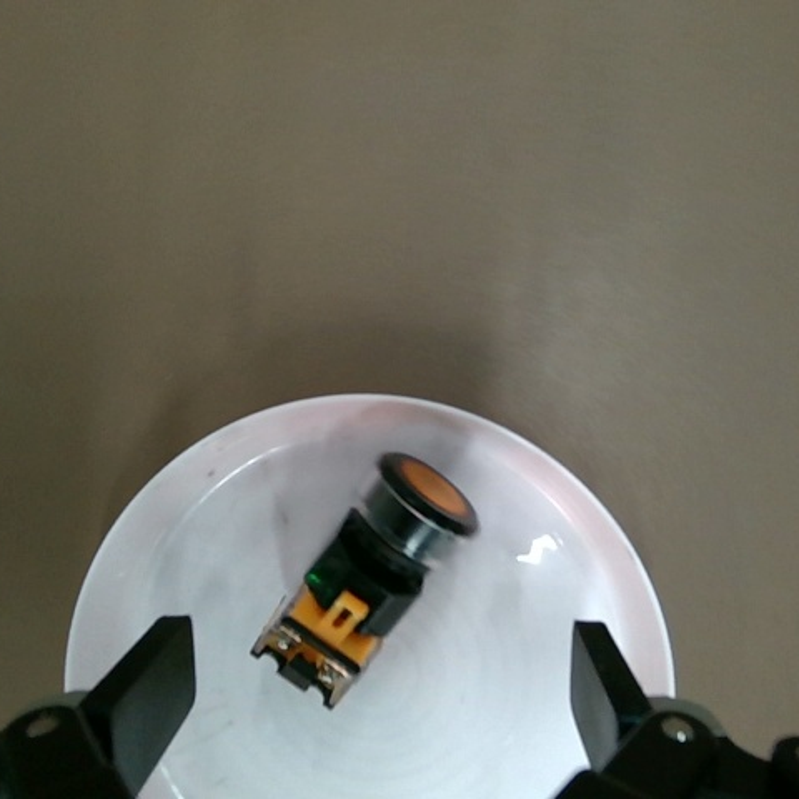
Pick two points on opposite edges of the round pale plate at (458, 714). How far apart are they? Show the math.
True size: about 17.4 cm
Edges: (80, 596), (655, 596)
Size in pixels = 655 - 80 = 575 px
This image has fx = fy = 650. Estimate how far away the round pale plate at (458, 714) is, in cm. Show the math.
Distance from the camera = focal length * true size / size in pixels = 650 * 17.4 / 575 = 19.7 cm
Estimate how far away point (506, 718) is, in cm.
21.1
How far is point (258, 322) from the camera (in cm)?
20.9
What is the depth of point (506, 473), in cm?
20.1
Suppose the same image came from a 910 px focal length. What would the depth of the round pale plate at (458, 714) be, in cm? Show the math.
Distance from the camera = focal length * true size / size in pixels = 910 * 17.4 / 575 = 27.5 cm
